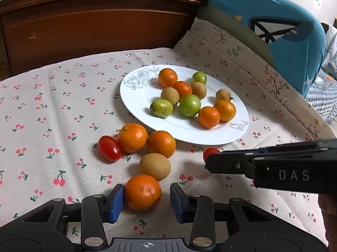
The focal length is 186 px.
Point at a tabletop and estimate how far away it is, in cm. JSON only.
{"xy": [24, 121], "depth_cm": 21.2}
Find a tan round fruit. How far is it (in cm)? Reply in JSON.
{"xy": [154, 166], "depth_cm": 17.3}
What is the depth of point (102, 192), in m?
0.168
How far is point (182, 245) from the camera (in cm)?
5.8
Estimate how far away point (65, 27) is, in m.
0.290
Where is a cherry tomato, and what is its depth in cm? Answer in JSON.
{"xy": [110, 148], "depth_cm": 18.7}
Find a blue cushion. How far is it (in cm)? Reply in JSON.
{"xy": [286, 37], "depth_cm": 21.9}
